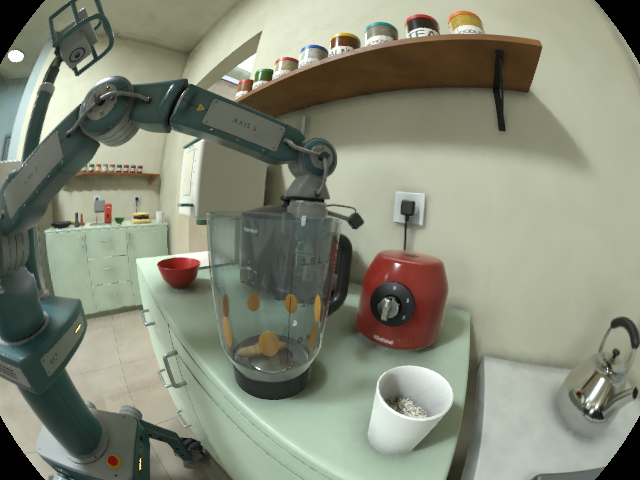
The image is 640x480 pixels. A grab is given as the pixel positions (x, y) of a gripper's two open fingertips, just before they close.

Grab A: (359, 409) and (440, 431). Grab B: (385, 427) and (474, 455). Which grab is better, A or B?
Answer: A

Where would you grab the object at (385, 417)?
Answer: [[361, 404], [442, 433]]

